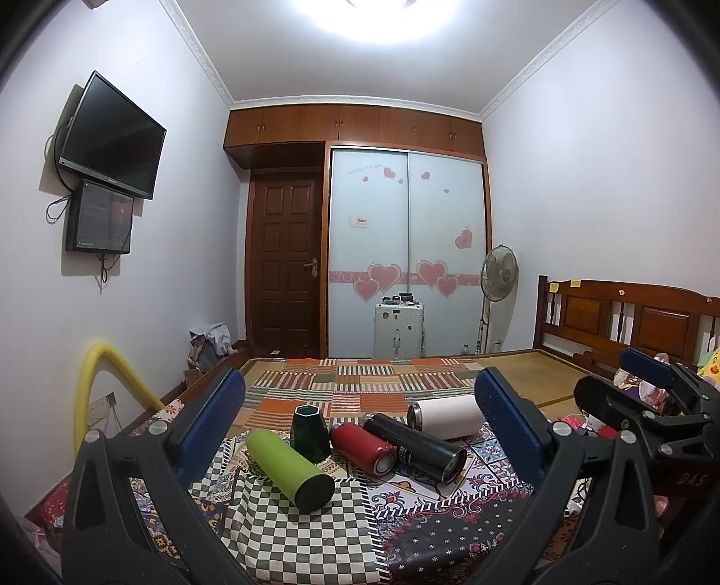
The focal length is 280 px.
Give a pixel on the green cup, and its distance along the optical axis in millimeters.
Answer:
(290, 463), 315 millimeters

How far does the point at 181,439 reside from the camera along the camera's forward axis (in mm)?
61

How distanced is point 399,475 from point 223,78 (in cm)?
278.0

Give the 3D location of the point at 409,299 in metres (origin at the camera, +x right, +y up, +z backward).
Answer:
(0.387, -0.069, -2.166)

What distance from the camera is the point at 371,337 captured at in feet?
7.902

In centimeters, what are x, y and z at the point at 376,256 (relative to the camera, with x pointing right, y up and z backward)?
(13.6, 28.8, -237.5)

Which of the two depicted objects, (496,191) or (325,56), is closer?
(325,56)

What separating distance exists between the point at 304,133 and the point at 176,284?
66.95 inches

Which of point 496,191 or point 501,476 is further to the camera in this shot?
point 496,191

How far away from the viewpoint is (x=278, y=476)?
302 mm

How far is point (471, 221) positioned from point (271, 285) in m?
2.168

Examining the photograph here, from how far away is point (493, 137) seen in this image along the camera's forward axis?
213.7cm

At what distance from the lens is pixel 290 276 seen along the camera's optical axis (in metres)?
2.929

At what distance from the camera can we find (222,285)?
2.509 metres

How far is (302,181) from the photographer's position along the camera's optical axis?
2867 millimetres

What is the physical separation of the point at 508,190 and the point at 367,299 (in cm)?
158.3

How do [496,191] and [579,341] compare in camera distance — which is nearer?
[579,341]

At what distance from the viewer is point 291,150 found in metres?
2.413
